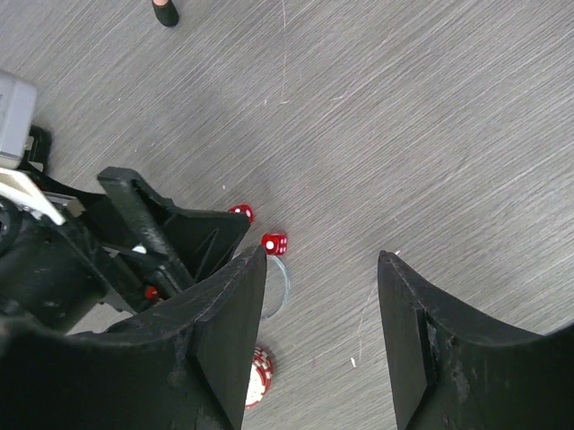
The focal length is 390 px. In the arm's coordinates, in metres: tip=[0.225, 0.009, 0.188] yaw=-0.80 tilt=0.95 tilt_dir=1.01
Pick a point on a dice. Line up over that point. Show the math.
Dice: at (278, 248)
Going straight down, the gripper lands at: (390, 243)
Error right in the picture ≈ -0.092 m
Error up in the picture ≈ -0.006 m
Picture right, in the arm's axes = (cos(yaw), sin(yaw)) = (cos(-0.80), sin(-0.80)) = (0.697, -0.717)
Picture up, in the arm's axes = (-sin(yaw), cos(yaw)) = (0.717, 0.697)
Move = error right * picture right + error up * picture up = -0.092 * (0.697, -0.717) + (-0.006) * (0.717, 0.697) = (-0.068, 0.062) m
Target = tip + move = (0.225, 0.009) + (-0.068, 0.062) = (0.157, 0.071) m
Distance to move = sqrt((-0.068)^2 + 0.062^2) = 0.092 m
Lined up to begin with (within 0.02 m)? 0.092 >= 0.02, so no
